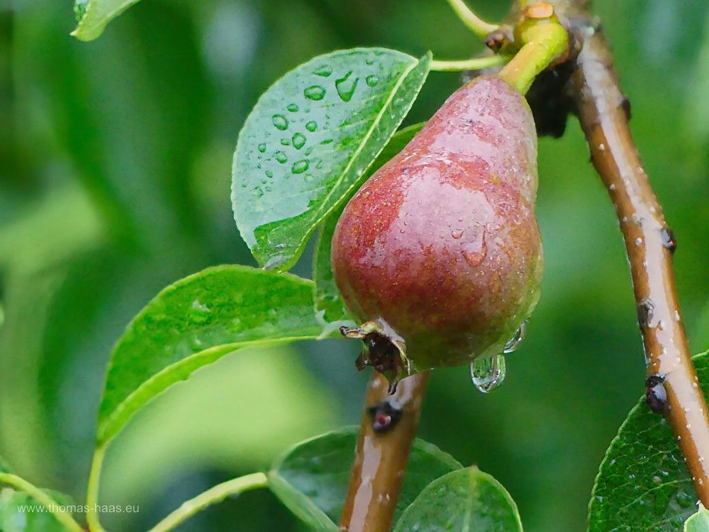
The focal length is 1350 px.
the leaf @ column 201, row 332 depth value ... 0.27 m
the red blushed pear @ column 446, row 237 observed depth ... 0.21 m
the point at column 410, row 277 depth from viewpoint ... 0.21 m
